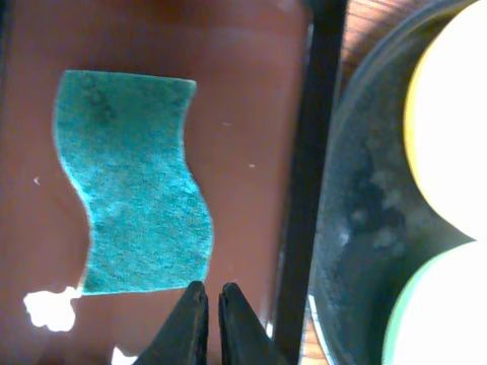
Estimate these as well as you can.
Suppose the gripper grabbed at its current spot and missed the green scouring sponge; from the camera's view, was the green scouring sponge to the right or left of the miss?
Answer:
left
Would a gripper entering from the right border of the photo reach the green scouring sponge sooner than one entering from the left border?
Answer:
no
